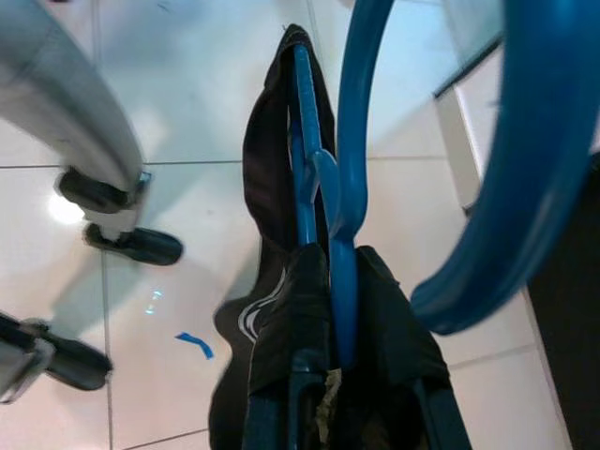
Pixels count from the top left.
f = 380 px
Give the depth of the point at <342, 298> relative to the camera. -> 7.7 centimetres
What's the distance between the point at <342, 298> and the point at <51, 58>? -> 28.6 centimetres
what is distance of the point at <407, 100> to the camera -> 95.7 centimetres
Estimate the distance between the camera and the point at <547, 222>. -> 6.0 centimetres
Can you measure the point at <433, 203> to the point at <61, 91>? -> 79.7 centimetres
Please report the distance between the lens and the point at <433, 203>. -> 90.0 centimetres
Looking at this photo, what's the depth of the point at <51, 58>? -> 26.0 centimetres
